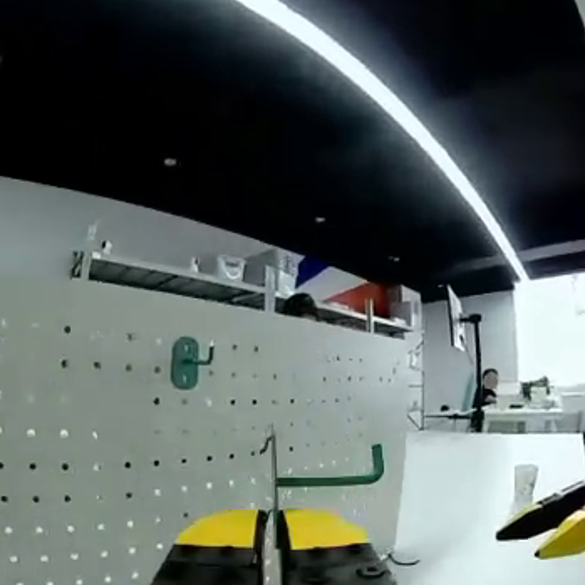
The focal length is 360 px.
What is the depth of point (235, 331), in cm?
33.4
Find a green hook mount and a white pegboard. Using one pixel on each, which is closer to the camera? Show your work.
Green hook mount: pixel (188, 362), depth ≈ 29.7 cm
White pegboard: pixel (25, 419), depth ≈ 20.6 cm
Compare the depths: 20.6 < 29.7
Answer: white pegboard
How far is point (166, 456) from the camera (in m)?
0.277
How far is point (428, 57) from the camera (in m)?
1.520
